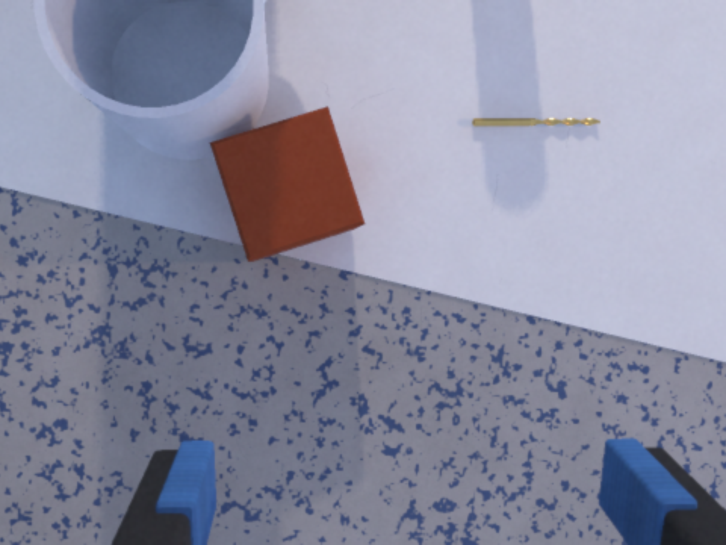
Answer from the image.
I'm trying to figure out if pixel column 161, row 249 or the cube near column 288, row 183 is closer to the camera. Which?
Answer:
the cube near column 288, row 183
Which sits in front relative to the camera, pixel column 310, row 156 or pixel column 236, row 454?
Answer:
pixel column 310, row 156
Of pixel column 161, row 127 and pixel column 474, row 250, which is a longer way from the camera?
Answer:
pixel column 474, row 250
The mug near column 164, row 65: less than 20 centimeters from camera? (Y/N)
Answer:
N
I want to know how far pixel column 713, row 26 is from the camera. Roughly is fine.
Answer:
30 centimeters
